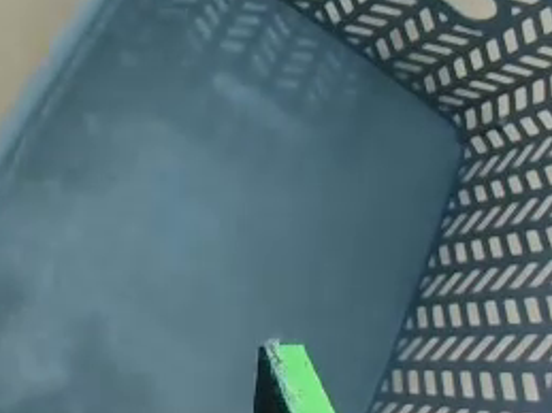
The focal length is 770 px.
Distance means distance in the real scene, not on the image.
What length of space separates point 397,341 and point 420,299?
0.024 meters

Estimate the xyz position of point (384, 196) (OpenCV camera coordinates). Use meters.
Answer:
(0.056, -0.005, 0.392)

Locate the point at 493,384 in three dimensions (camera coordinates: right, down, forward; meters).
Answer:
(0.090, 0.073, 0.305)

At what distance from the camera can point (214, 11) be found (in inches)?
14.41

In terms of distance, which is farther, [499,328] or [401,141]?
[401,141]

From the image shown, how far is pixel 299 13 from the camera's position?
38.7 cm

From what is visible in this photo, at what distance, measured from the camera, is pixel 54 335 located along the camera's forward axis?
30.6cm

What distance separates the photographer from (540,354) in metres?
0.292

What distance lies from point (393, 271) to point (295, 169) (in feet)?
0.239

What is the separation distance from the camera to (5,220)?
0.304 meters

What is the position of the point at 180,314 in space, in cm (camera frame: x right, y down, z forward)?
(-4.1, 4.7, 33.3)

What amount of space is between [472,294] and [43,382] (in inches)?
7.64

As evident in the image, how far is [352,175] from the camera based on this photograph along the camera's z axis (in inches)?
15.15

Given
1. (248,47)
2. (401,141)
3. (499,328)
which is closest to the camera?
(499,328)

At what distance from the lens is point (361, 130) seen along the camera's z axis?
15.43 inches

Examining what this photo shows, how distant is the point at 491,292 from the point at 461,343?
0.086 feet

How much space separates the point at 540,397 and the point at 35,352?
201mm

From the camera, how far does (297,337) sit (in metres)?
0.356

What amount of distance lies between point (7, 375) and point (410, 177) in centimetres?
22.4

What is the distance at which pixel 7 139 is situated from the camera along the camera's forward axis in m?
0.198

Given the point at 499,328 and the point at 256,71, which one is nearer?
the point at 499,328

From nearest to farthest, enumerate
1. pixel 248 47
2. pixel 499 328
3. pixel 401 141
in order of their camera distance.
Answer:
pixel 499 328 → pixel 248 47 → pixel 401 141
